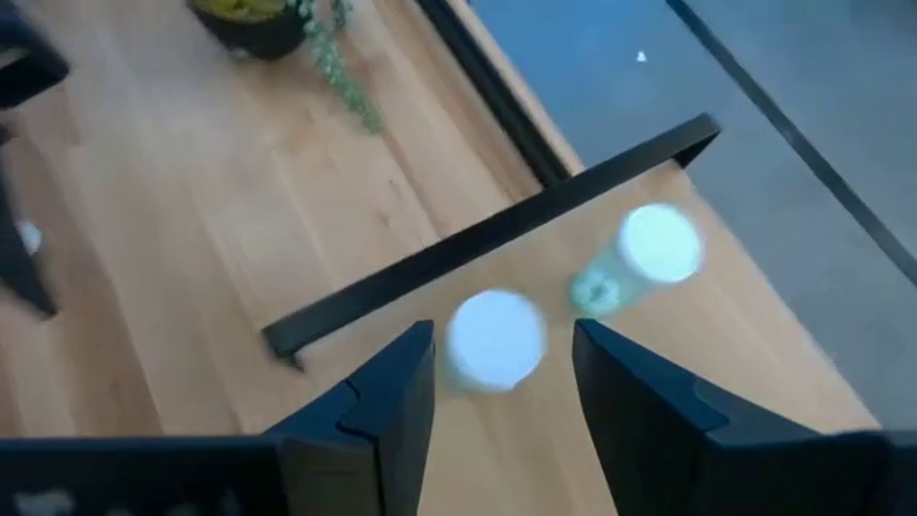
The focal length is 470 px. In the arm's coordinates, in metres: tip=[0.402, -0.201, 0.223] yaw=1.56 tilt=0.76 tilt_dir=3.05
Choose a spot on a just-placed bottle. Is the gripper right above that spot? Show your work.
Just-placed bottle: at (496, 340)
Spot straight below the gripper: (500, 354)
Gap right in the image ≈ -0.001 m
Gap up in the image ≈ 0.004 m
Image right, in the arm's axes = (cos(yaw), sin(yaw)) = (cos(1.56), sin(1.56)) = (0.011, 1.000)
Image up, in the arm's axes = (-sin(yaw), cos(yaw)) = (-1.000, 0.011)
Move = gap right * image right + gap up * image up = -0.001 * (0.011, 1.000) + 0.004 * (-1.000, 0.011) = (-0.004, -0.001) m
New position = tip + move = (0.402, -0.201) + (-0.004, -0.001) = (0.398, -0.202) m
Length of the move = sqrt((-0.004)^2 + (-0.001)^2) = 0.004 m
Lined up (within 0.02 m)? 0.004 < 0.02, so yes
